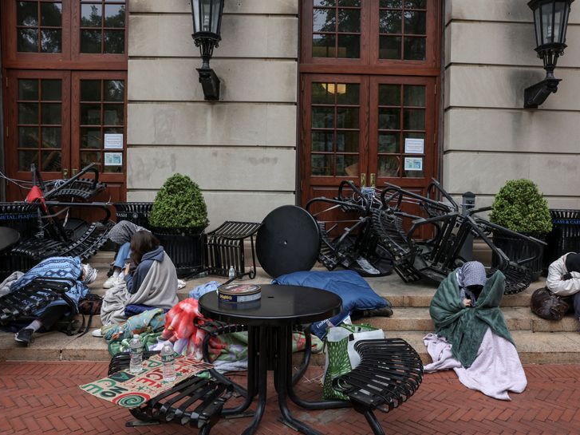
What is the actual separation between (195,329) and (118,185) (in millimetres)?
4822

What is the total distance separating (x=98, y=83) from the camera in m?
8.64

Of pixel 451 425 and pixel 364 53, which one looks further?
pixel 364 53

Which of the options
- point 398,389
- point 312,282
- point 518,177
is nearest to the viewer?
point 398,389

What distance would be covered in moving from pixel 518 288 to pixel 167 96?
6.25m

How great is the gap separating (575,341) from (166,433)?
452cm

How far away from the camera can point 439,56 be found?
8.57 meters

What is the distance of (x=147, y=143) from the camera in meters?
8.09

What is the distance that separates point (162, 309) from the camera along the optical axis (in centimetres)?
511

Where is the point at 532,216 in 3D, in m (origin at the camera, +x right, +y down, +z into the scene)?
(3.54, -0.01, 6.69)

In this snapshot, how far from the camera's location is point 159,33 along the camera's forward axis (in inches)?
316

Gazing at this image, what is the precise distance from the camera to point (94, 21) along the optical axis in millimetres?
8588

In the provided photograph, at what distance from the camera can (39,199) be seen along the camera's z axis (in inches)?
274

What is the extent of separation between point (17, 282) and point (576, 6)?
9719 millimetres

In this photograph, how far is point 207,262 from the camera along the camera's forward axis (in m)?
7.37

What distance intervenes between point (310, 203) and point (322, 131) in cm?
144

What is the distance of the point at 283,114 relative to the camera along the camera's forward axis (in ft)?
26.4

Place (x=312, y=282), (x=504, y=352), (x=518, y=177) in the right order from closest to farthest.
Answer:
(x=504, y=352)
(x=312, y=282)
(x=518, y=177)

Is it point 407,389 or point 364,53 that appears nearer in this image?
point 407,389

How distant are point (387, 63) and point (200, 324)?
20.5ft

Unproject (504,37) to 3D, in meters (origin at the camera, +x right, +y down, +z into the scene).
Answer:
(3.77, -3.17, 8.07)

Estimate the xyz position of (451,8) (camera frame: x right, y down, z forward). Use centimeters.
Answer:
(284, -368, 810)

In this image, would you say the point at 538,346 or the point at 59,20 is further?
the point at 59,20
